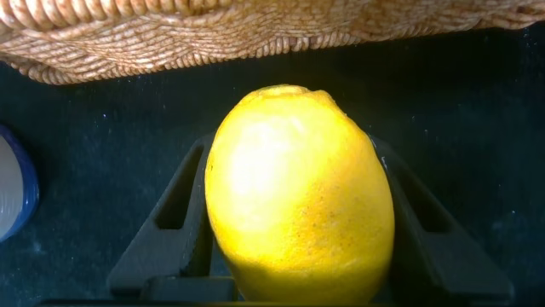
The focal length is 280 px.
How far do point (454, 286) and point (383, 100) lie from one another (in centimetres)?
7.5

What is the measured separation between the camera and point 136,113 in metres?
0.118

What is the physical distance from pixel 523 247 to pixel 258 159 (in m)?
0.135

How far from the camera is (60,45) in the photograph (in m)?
0.079

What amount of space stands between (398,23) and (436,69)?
0.114 feet

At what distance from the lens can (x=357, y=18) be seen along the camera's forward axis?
0.088 metres

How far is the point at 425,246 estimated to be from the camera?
8.0cm

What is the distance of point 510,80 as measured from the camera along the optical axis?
4.60 inches

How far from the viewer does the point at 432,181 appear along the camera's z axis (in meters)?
0.122

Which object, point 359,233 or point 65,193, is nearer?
point 359,233

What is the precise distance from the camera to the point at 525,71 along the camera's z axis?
116mm

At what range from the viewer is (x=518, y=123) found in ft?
0.390

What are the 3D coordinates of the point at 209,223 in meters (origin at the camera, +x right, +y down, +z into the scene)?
(-0.021, 0.023, 0.095)

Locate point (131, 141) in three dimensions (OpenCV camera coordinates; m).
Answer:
(-0.060, -0.006, 0.120)

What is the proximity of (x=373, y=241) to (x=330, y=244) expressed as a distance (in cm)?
1.4

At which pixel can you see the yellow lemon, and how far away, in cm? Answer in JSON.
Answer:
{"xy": [297, 196], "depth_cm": 7.6}

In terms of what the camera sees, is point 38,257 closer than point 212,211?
No
